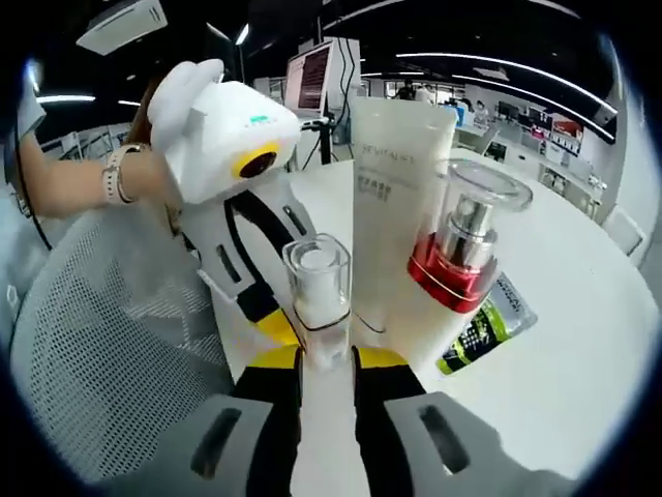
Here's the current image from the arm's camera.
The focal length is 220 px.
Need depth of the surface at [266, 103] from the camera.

3.5 inches.

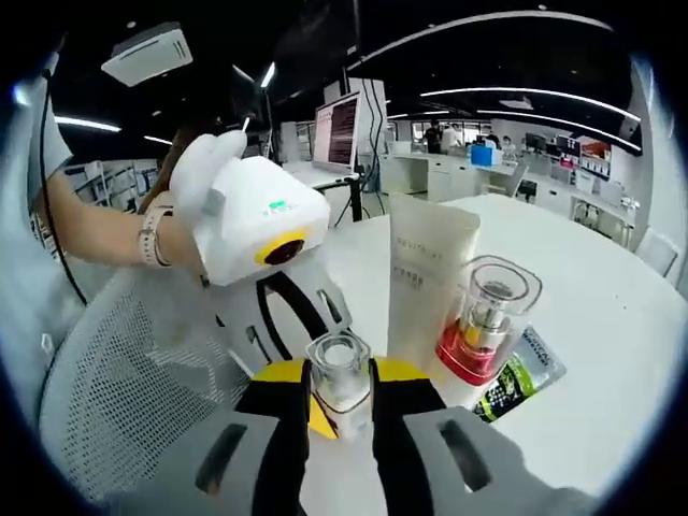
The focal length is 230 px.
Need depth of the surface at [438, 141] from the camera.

150.0 inches.

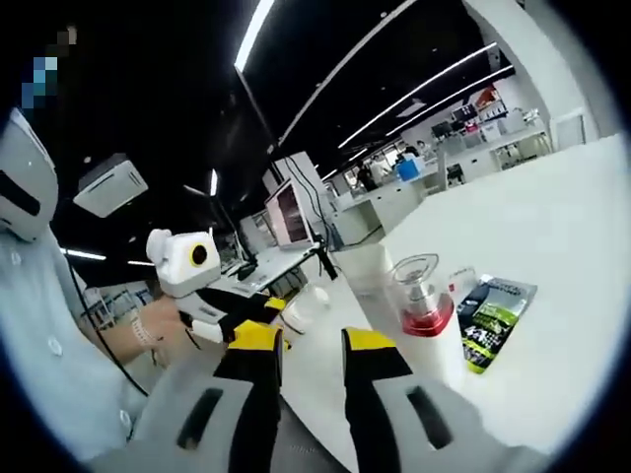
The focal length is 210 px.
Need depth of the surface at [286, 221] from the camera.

31.1 inches.

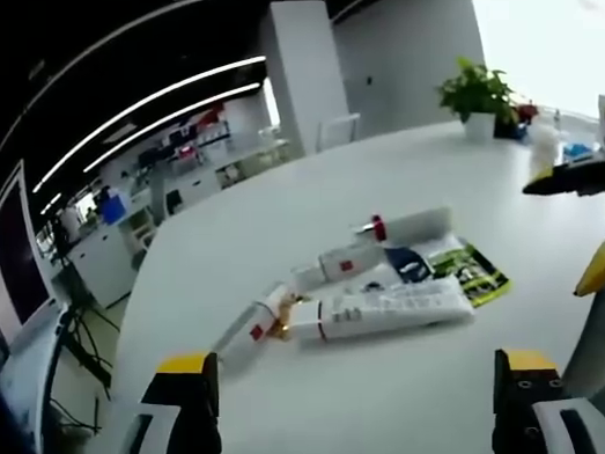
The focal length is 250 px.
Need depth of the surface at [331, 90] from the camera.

101.2 inches.

